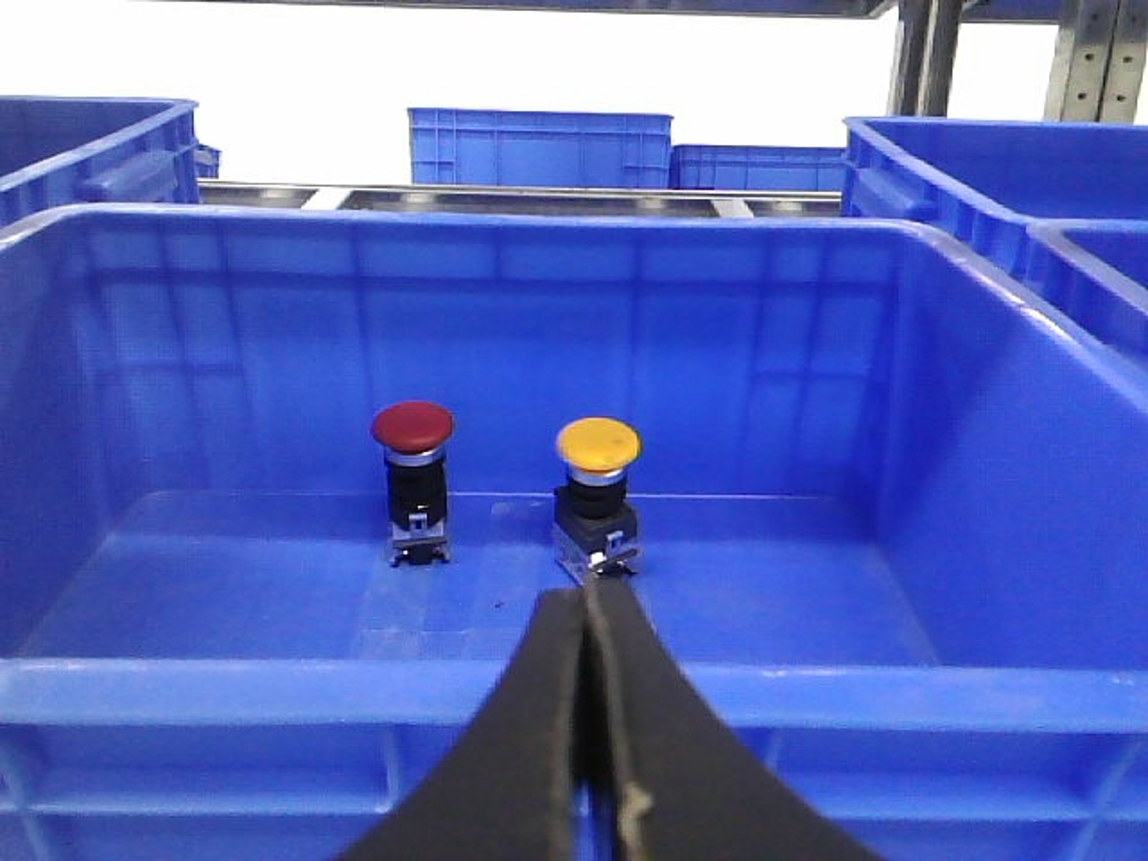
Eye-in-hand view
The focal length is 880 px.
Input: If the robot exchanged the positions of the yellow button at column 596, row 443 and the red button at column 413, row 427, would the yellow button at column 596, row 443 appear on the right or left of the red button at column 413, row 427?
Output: left
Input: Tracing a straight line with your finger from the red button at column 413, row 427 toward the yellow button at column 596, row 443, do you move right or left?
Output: right
